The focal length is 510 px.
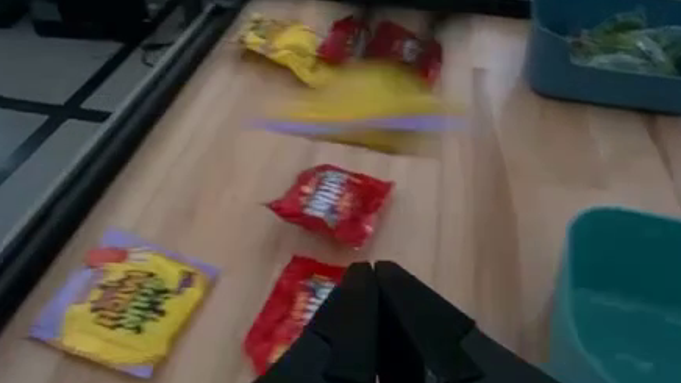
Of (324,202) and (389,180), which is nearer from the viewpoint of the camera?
(324,202)

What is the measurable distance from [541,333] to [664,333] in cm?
6.4

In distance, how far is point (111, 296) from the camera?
0.876ft

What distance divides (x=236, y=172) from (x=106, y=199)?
0.292 ft

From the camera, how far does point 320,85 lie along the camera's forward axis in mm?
437

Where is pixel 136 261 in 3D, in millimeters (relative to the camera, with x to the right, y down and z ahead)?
(-118, 41, 288)

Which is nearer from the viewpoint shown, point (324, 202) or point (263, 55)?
point (324, 202)

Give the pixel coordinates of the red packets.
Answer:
[297, 310]

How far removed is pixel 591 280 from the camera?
280 millimetres

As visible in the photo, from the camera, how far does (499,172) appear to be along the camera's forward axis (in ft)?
1.209

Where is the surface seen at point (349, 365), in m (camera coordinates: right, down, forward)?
(0.001, 0.022, 0.064)

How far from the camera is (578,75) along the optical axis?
0.415 m

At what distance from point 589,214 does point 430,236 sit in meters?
0.095

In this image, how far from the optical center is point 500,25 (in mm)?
539

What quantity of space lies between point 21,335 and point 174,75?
243mm

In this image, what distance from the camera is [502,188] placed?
356 mm

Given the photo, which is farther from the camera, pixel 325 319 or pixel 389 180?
pixel 389 180

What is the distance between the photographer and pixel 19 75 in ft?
6.495
